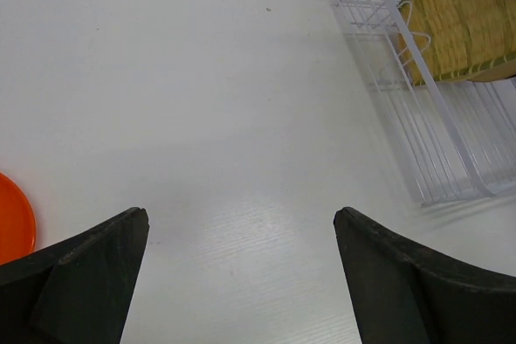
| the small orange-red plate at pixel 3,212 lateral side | Left. |
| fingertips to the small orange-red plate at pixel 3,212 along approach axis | 8.1 cm. |
